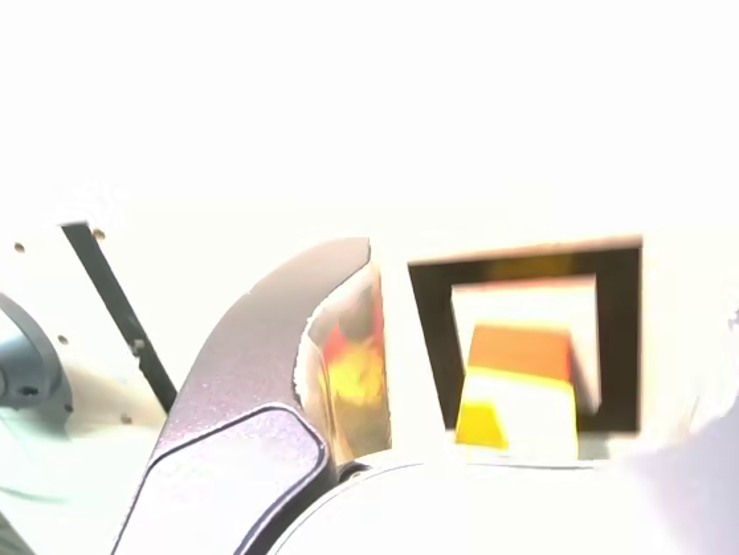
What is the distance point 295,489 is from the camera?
0.204ft

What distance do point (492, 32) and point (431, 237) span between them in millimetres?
84

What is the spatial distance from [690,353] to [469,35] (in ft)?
0.526

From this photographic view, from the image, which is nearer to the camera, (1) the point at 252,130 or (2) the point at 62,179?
(1) the point at 252,130

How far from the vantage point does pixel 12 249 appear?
0.310m

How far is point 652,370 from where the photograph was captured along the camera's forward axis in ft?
0.743

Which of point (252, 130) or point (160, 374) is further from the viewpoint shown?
point (160, 374)

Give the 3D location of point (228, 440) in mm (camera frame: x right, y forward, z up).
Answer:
(-19, 70, -22)

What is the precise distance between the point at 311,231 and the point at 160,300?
110 mm

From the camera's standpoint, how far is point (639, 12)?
167mm

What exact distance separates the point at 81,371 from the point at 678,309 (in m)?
0.356

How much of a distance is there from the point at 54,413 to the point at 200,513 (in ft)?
1.306

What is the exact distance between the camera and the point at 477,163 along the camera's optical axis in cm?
20.6

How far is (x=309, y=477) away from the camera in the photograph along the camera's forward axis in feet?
0.208

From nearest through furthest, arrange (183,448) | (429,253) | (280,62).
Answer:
(183,448)
(280,62)
(429,253)

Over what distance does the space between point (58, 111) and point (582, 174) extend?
24.1 cm

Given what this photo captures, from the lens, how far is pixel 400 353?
10.36 inches

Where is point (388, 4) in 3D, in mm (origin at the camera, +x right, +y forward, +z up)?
(7, 187, 98)

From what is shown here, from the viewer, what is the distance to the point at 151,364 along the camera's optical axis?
32.5 centimetres

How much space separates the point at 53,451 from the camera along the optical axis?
0.416 metres

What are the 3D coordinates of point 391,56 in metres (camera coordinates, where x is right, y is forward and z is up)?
(0.008, 0.196, 0.083)

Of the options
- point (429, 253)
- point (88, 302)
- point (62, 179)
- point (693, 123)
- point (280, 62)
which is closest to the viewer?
point (693, 123)

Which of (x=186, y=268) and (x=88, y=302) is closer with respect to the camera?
(x=186, y=268)
